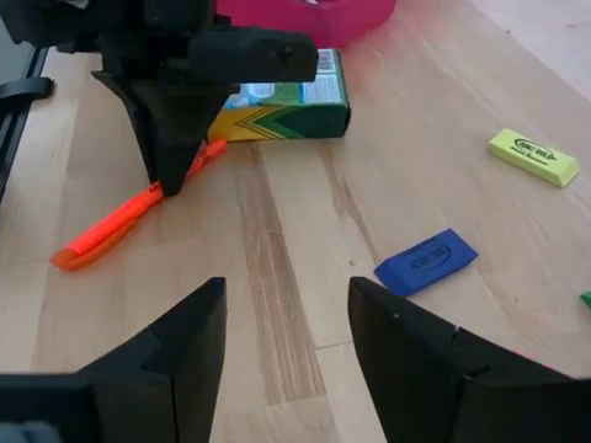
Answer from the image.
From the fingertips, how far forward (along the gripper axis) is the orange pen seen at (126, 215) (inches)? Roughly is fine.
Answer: 5 inches
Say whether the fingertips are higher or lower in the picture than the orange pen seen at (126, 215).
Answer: lower
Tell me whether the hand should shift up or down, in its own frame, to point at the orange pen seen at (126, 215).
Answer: down
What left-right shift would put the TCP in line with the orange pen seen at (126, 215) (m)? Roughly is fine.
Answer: 0.08 metres to the left
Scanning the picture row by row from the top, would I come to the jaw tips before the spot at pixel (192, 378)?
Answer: yes
